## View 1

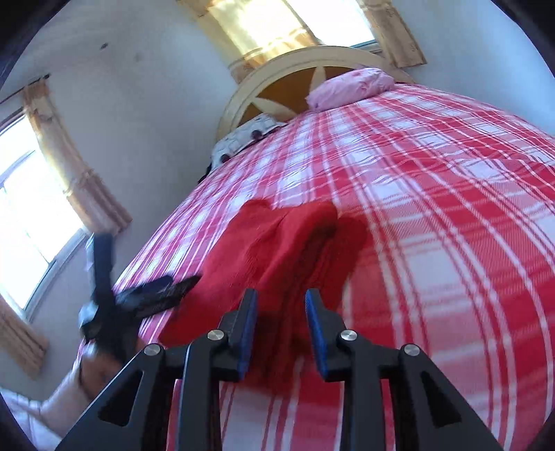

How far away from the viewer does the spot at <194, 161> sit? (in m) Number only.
2.07

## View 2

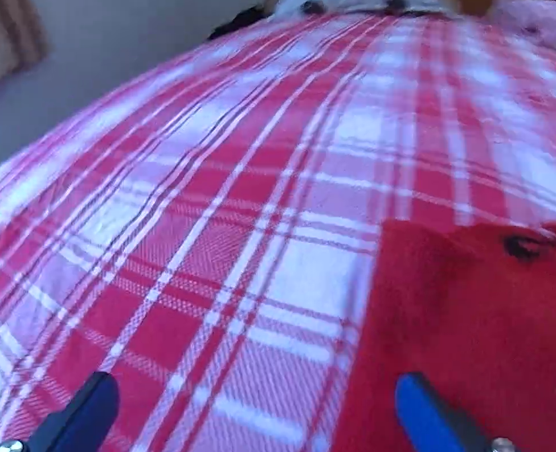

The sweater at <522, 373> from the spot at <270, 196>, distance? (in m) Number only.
0.19

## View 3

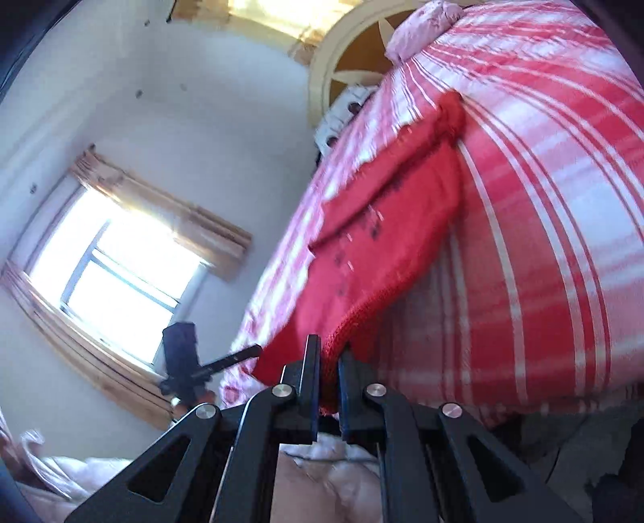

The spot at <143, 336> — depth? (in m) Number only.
1.42

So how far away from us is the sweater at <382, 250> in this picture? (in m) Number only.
0.28

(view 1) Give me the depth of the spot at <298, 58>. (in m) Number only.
1.21

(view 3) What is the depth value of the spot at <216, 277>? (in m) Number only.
1.75

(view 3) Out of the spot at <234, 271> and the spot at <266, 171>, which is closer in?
spot at <234, 271>

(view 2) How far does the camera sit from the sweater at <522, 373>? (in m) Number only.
0.11

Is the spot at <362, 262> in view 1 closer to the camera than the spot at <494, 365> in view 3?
Nope.

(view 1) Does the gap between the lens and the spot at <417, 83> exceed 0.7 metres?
Yep.

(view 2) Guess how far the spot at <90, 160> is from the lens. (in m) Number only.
0.34

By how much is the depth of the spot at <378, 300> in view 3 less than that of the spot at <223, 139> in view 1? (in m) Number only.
1.33

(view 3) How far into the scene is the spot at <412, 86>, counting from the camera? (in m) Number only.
0.59

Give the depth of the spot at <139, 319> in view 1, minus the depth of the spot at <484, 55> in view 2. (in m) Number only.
-0.37

